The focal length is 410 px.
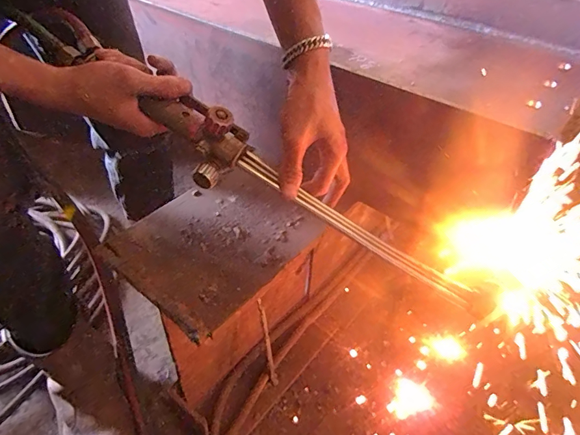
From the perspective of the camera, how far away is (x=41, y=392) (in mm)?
739

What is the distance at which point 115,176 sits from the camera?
0.686m

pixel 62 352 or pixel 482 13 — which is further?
pixel 482 13

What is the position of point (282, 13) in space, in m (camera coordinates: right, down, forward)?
(-0.007, -0.188, 0.373)

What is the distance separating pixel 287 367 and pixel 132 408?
0.943 feet

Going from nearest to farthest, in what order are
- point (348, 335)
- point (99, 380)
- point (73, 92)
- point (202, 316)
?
point (73, 92)
point (202, 316)
point (99, 380)
point (348, 335)

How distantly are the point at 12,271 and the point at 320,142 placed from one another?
1.647 feet

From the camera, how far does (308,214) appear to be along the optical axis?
1.850 ft

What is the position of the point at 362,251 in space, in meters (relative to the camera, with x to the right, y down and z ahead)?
(0.170, 0.080, 0.975)

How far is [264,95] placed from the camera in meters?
0.585

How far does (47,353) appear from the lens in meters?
0.595

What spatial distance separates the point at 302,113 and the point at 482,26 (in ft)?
2.036

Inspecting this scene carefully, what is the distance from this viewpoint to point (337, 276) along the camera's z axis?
3.134ft

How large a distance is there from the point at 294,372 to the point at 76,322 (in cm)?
40.5

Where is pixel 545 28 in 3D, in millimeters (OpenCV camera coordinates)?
(461, -342, 750)

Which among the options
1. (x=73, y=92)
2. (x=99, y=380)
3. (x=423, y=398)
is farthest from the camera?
(x=423, y=398)

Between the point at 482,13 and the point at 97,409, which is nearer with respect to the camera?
the point at 97,409

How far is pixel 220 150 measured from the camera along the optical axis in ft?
1.329

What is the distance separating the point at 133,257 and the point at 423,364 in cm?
61.6

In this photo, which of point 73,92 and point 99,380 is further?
point 99,380

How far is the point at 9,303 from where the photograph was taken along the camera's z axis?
0.582m

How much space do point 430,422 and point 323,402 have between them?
0.192 meters

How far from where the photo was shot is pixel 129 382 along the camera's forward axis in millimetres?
725
